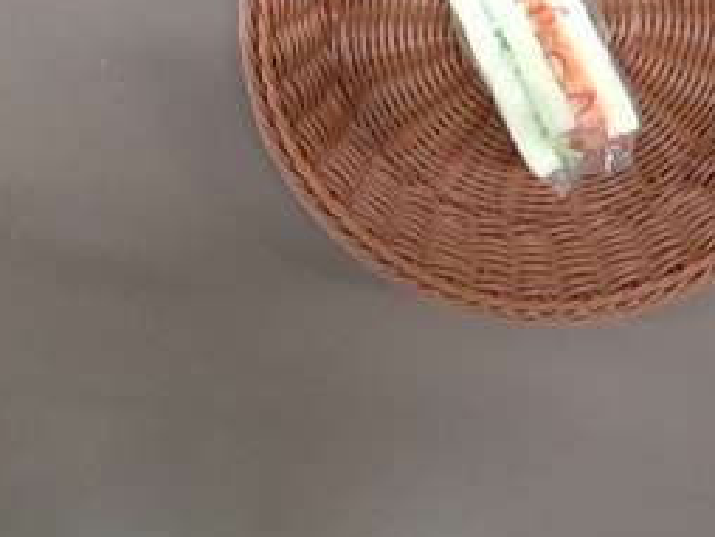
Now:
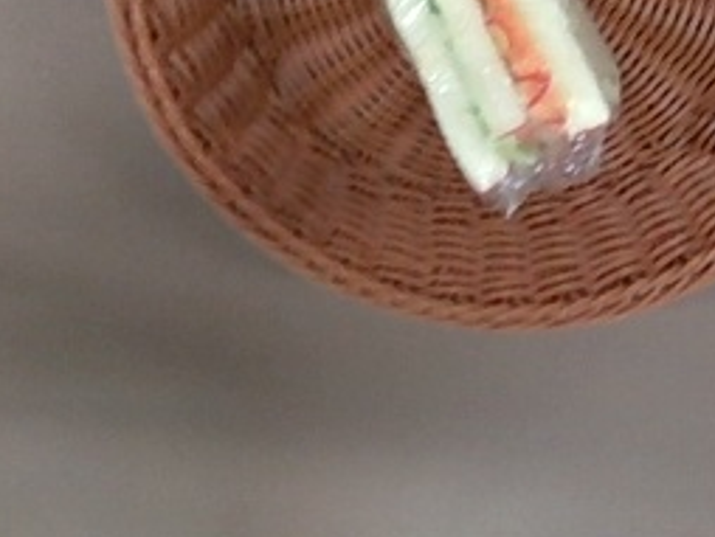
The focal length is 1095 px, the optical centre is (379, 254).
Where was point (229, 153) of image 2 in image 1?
[321, 164]
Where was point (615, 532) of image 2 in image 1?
[609, 528]
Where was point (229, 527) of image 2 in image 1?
[272, 514]
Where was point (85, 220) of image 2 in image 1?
[180, 227]
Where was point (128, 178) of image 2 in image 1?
[221, 192]
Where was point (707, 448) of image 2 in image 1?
[691, 450]
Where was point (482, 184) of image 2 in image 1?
[541, 173]
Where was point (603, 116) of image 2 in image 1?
[634, 124]
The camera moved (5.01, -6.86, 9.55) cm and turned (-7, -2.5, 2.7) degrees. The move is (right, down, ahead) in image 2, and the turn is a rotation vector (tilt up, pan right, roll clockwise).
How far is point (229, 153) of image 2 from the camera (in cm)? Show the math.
In image 1: (321, 164)
Lens distortion: small
With the camera's turn undone = (321, 164) rotated by (7, 2.5, -2.7) degrees = (361, 29)
Shift in x = 361 - 229 = 132 px
Pixels from centre = 361 - 379 = -18 px
Depth = (focal length * move right - pixels from centre * move ahead) / shift = (1095 * 5.01 - (-18) * 9.55) / 132 = (5485.95 - (-171.9)) / 132 = 5657.85 / 132 = 42.9 cm
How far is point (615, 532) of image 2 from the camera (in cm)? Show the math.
In image 1: (609, 528)
Lens distortion: small
With the camera's turn undone = (609, 528) rotated by (7, 2.5, -2.7) degrees = (663, 379)
Shift in y = 379 - 532 = -153 px
Pixels from centre = 379 - 254 = 125 px
Depth = (focal length * move down - pixels from centre * move ahead) / shift = (1095 * (-6.86) - 125 * 9.55) / (-153) = (-7511.7 - 1193.75) / (-153) = -8705.45 / (-153) = 56.9 cm
